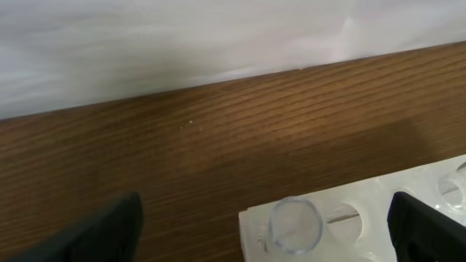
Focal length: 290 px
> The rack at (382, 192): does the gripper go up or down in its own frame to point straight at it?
down
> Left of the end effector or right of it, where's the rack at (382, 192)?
right
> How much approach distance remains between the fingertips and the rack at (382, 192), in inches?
1.4 inches
